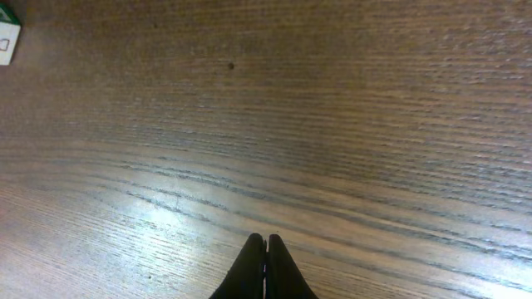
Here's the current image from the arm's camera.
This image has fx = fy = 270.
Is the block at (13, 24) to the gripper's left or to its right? left
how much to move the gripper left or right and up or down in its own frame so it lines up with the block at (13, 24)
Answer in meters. 0.153 left, then 0.072 up
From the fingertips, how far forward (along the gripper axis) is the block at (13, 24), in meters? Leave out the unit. 0.108
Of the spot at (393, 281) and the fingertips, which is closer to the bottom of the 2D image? the spot at (393, 281)
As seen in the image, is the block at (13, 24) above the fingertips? yes
